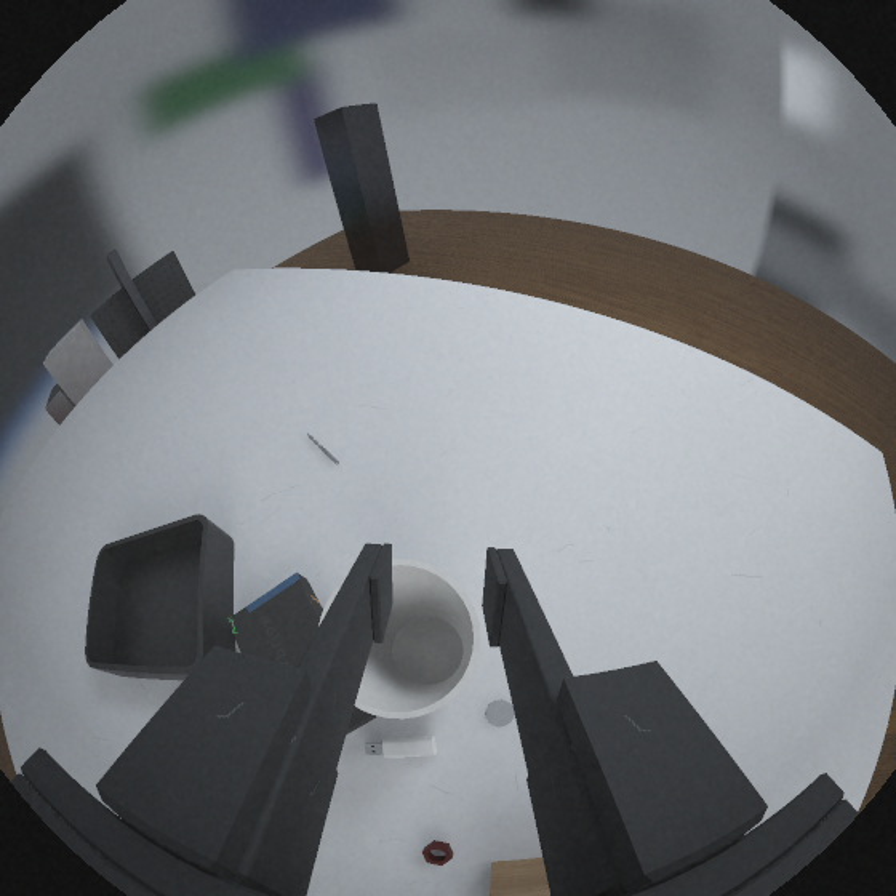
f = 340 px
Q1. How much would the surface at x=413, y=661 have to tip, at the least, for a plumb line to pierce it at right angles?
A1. approx. 0 deg

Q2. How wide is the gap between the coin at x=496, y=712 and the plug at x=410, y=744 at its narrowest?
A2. approx. 3.4 cm

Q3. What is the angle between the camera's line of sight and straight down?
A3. approx. 39 deg

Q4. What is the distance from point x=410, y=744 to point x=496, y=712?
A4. approx. 5.5 cm

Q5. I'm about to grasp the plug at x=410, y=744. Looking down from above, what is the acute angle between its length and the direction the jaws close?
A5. approx. 10 deg

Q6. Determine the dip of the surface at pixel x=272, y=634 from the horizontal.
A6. approx. 0 deg

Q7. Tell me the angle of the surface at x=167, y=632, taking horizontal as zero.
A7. approx. 0 deg

